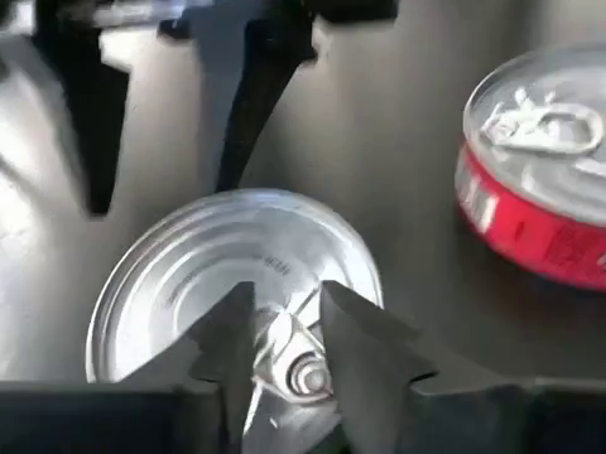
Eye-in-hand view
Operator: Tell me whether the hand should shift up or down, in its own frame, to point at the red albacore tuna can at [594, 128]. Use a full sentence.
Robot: For pointing at the red albacore tuna can at [594, 128], the required vertical shift in the tool frame is up.
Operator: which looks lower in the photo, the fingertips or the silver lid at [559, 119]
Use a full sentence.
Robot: In the photo, the fingertips appear lower than the silver lid at [559, 119].
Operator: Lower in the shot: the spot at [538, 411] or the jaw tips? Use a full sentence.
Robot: In the shot, the spot at [538, 411] appears lower than the jaw tips.
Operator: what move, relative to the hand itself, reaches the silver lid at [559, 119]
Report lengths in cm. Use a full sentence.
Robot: Your fingertips get to the silver lid at [559, 119] if you move the hand 7.7 centimeters right, 4.6 centimeters up and 2.4 centimeters forward.
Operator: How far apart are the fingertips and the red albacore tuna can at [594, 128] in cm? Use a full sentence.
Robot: Measured at the fingertips, my distance to the red albacore tuna can is 9.5 centimeters.
